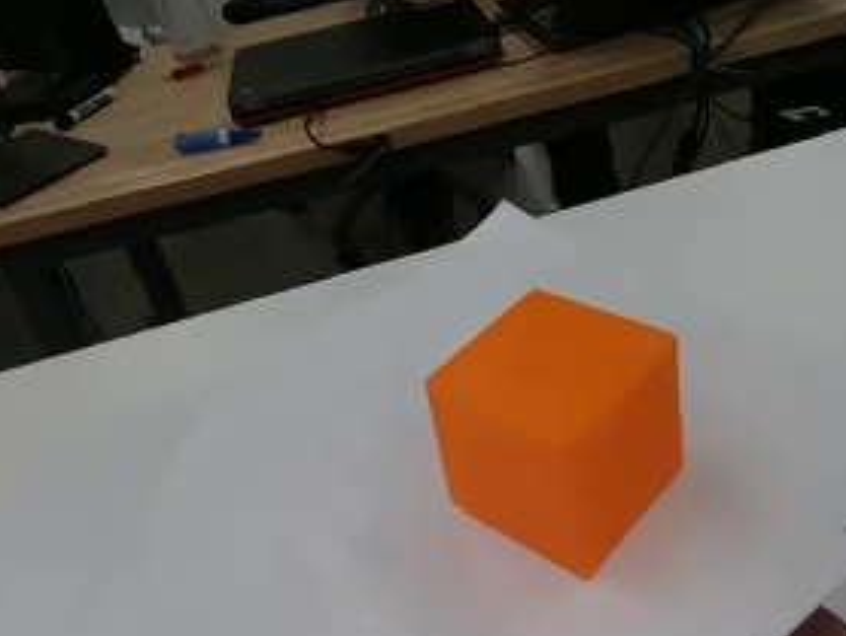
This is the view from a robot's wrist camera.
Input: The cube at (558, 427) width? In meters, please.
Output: Around 0.073m
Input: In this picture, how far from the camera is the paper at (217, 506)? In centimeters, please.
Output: Around 30.3cm
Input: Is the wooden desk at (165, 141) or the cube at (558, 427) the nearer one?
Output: The cube
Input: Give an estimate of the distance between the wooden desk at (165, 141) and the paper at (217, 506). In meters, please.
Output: Around 0.997m
